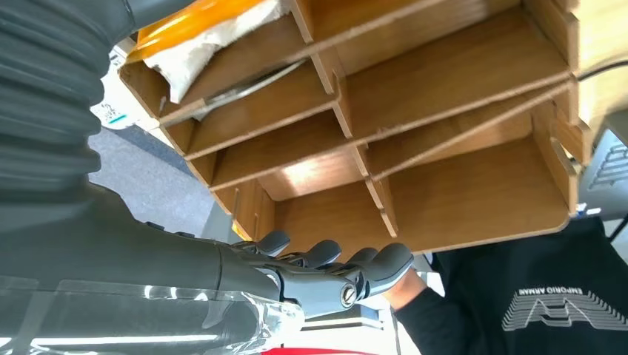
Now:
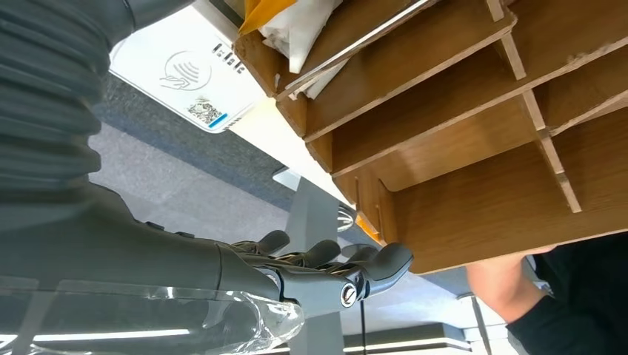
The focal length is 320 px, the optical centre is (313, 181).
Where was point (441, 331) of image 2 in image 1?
[359, 312]
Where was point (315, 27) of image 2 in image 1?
[196, 66]
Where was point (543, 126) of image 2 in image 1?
[365, 172]
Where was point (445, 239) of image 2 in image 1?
[306, 247]
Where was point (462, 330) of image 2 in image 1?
[377, 311]
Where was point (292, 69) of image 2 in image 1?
[172, 99]
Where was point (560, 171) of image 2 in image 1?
[380, 206]
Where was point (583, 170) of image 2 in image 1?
[407, 203]
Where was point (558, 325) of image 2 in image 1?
[432, 311]
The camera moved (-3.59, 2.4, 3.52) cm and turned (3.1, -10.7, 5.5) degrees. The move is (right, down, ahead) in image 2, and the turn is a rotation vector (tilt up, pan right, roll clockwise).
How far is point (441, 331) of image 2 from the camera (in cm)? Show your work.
Same point in image 1: (359, 312)
Lens distortion: small
With the camera's turn undone = (359, 312) rotated by (-3.1, 10.7, -5.5) degrees = (439, 332)
Shift in x = 439 − 441 = -2 px, too small to triangulate
Depth ≈ 435.3 cm
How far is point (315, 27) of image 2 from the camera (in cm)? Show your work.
Same point in image 1: (196, 66)
Lens distortion: small
With the camera's turn undone = (196, 66) rotated by (-3.1, 10.7, -5.5) degrees = (253, 99)
Shift in y = 99 − 27 = 72 px
Pixels from centre = 99 − 181 = -82 px
Depth = (focal length × move down − pixels from centre × move ahead) / shift = (320 × 2.4 − (-82) × 3.52) / 72 = (768 − (-288.64)) / 72 = 1056.64 / 72 = 14.7 cm
